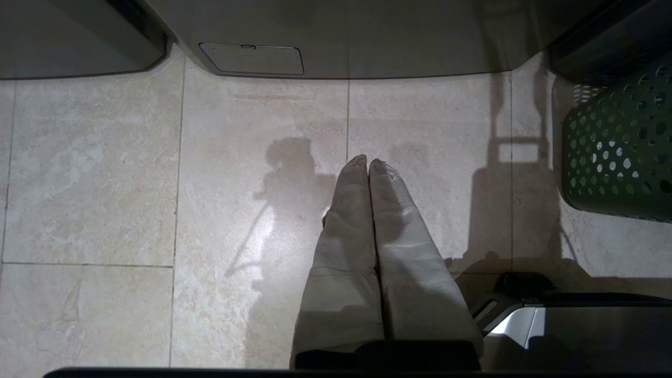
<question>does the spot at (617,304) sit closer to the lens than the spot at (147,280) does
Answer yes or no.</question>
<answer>yes</answer>
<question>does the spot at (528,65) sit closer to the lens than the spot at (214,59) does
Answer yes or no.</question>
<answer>no</answer>
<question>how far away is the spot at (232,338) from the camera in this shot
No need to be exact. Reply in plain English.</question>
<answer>About 67 centimeters.</answer>
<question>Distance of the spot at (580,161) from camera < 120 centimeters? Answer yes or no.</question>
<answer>yes</answer>
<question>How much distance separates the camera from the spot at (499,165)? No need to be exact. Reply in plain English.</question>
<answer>I'd say 68 centimeters.</answer>
